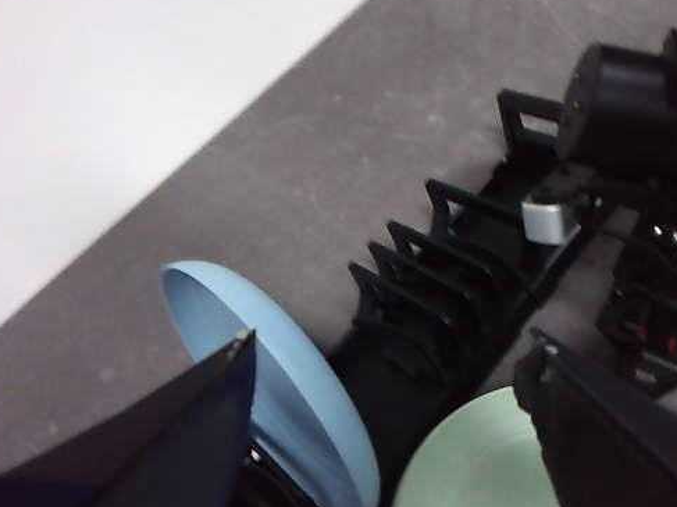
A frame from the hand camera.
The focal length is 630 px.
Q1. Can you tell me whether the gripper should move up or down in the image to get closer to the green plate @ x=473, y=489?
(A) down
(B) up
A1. A

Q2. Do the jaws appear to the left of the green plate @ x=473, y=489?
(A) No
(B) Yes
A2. B

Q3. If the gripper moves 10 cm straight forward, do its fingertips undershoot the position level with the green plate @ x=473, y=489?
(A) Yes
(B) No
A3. A

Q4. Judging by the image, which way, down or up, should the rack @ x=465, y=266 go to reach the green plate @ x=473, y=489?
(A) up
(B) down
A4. B

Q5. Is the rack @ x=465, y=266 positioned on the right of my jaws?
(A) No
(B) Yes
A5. B

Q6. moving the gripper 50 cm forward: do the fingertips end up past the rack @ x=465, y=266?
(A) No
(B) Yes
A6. B

